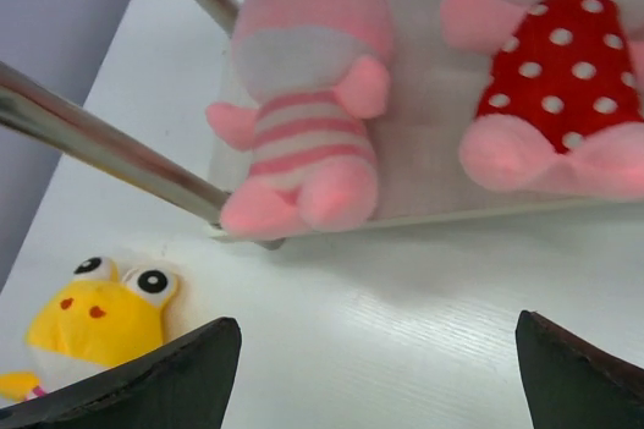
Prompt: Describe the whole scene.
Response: Two pink plush toys, one with a striped body and one in a red polka-dot outfit, sit on a light-coloured shelf with a shiny metal post at its corner. A yellow plush toy with bulging eyes lies on the white surface at the lower left. Two dark gripper fingers reach in from the bottom corners.

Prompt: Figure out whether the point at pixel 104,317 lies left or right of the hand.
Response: left

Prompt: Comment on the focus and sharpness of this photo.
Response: The image is somewhat soft and grainy, with slightly blurred edges and little fine detail.

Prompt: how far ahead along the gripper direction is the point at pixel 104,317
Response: around 0.130 m

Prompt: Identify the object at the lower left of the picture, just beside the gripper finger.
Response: It is a yellow and white plush toy with big, bulging eyes.

